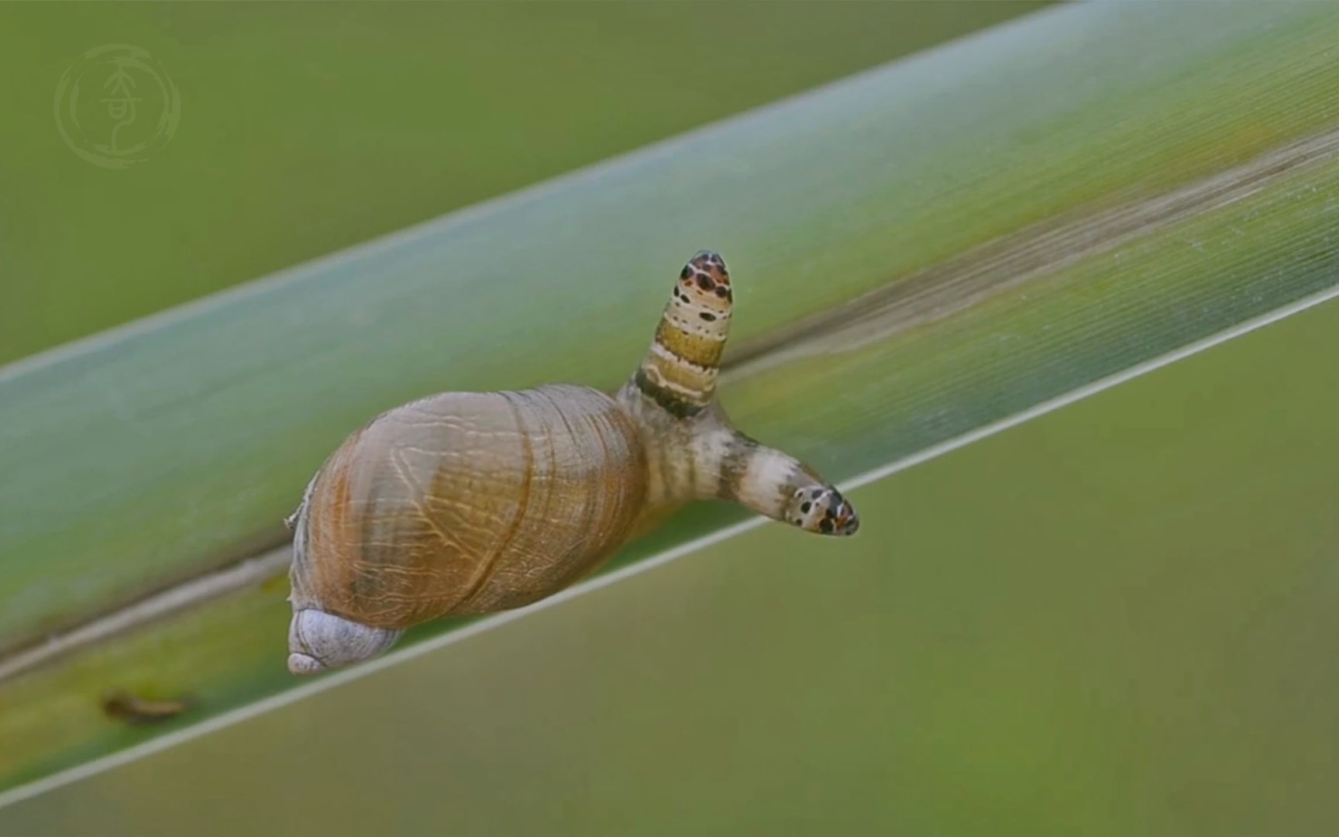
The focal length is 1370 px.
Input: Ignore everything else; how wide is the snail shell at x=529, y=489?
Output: 7 mm
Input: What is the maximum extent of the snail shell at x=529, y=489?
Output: 16 mm
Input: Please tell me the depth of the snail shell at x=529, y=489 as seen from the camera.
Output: 48 mm
